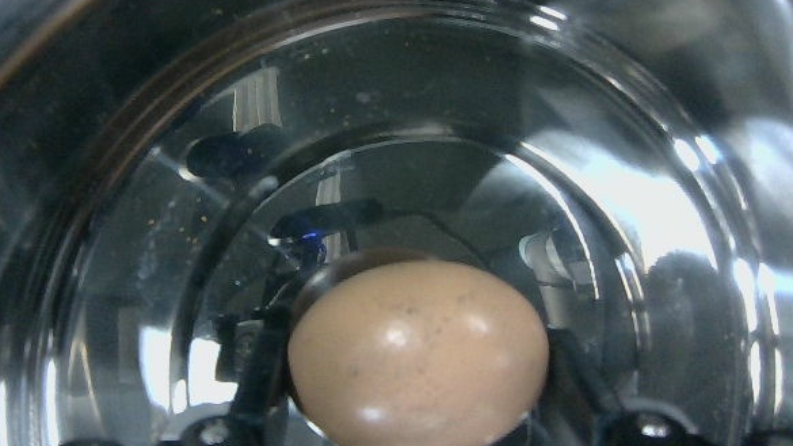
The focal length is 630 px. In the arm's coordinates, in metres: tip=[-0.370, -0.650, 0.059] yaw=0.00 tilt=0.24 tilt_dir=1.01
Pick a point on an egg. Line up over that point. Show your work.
Egg: at (418, 359)
Going straight down, the gripper lands at: (411, 362)
Error right in the image ≈ -0.005 m
Error up in the image ≈ 0.009 m
Image right, in the arm's axes = (cos(yaw), sin(yaw)) = (cos(0.00), sin(0.00)) = (1.000, 0.000)
Image up, in the arm's axes = (-sin(yaw), cos(yaw)) = (0.000, 1.000)
Move = error right · image right + error up · image up = -0.005 · (1.000, 0.000) + 0.009 · (0.000, 1.000) = (-0.005, 0.009) m
Target = tip + move = (-0.370, -0.650) + (-0.005, 0.009) = (-0.375, -0.641) m
Distance to move = √((-0.005)² + 0.009²) = 0.010 m
Lined up already (within 0.02 m)? 0.010 < 0.02, so yes
